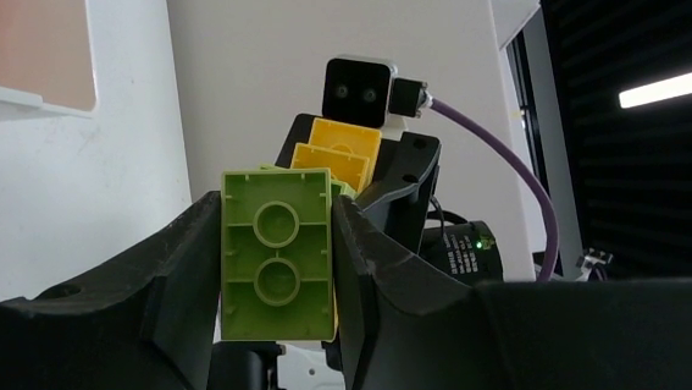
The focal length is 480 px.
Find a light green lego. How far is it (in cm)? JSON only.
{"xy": [278, 296], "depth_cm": 12.7}
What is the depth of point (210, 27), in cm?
82.5
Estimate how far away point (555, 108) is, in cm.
304.0
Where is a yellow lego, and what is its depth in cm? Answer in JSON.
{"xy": [348, 138], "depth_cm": 22.2}
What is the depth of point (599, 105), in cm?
286.1
